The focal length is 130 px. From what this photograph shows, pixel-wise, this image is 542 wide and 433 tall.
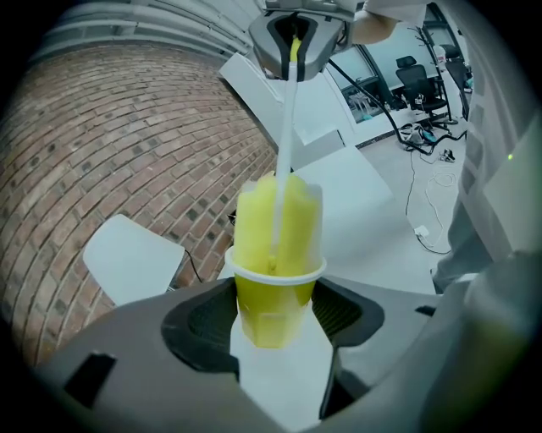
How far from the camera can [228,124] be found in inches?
31.83

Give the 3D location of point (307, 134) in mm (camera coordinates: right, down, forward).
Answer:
(401, -889, 1269)

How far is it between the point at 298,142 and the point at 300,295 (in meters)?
1.357

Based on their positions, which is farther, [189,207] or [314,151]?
[314,151]

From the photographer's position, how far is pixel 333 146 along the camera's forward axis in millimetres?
1094

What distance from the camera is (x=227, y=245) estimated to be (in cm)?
55.7

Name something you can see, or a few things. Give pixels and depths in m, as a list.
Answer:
- thin white stem [285,119]: 0.073 m
- cup [275,279]: 0.057 m

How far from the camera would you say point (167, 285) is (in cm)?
16.8

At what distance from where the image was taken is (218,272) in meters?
0.481

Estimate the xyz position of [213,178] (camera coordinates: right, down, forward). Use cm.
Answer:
(-29.3, -18.0, 60.4)

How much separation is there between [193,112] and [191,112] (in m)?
0.012

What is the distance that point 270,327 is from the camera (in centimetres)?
6.8

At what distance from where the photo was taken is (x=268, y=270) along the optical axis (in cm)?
6.6

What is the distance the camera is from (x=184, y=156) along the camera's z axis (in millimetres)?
496

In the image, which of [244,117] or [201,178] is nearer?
[201,178]

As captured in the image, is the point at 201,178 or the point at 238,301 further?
the point at 201,178

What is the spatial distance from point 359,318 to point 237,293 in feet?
0.226

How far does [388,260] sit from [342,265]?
0.293 feet
